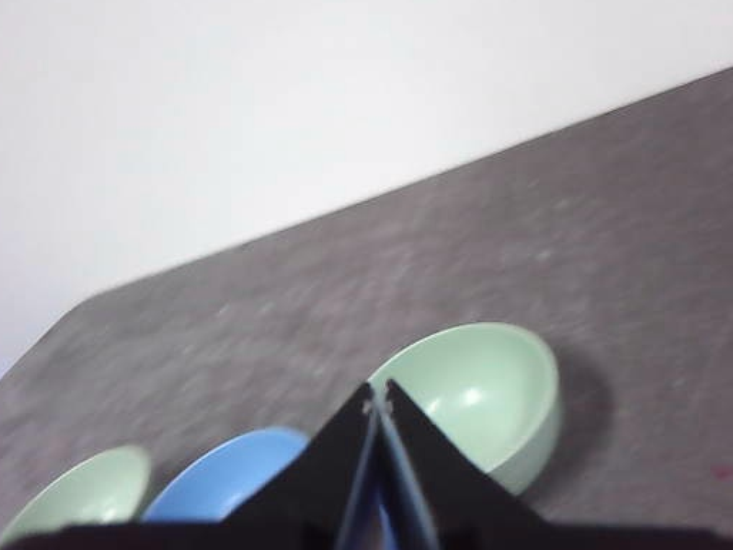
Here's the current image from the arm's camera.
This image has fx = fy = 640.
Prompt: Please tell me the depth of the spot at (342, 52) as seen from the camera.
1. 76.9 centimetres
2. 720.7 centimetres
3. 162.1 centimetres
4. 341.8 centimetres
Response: 1

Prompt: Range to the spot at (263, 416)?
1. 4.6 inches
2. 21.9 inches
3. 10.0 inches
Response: 2

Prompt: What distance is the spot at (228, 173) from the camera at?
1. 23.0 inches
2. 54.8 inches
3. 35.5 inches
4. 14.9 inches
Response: 3

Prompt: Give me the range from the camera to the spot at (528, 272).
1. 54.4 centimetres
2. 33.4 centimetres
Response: 1

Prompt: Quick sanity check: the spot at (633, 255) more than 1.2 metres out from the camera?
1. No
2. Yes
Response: 1

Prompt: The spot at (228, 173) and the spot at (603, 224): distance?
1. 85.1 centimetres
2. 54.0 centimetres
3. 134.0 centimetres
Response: 2

